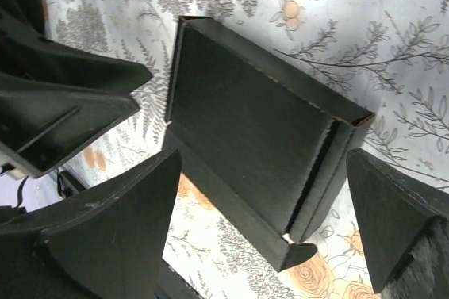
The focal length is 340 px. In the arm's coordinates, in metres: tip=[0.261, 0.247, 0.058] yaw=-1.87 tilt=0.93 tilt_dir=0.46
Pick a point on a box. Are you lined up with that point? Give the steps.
Box: at (265, 130)
Going straight down, the gripper lands at: (298, 140)
Gap right in the picture ~ -0.021 m
Gap up in the picture ~ 0.001 m
Picture right, in the arm's axes = (cos(yaw), sin(yaw)) = (cos(-1.87), sin(-1.87)) = (-0.295, -0.956)
Picture up, in the arm's axes = (-sin(yaw), cos(yaw)) = (0.956, -0.295)
Move = gap right * picture right + gap up * picture up = -0.021 * (-0.295, -0.956) + 0.001 * (0.956, -0.295) = (0.007, 0.020) m
Target = tip + move = (0.261, 0.247) + (0.007, 0.020) = (0.268, 0.267) m
Length of the move = sqrt(0.007**2 + 0.020**2) = 0.021 m
Lined up (within 0.02 m)? 0.021 >= 0.02, so no
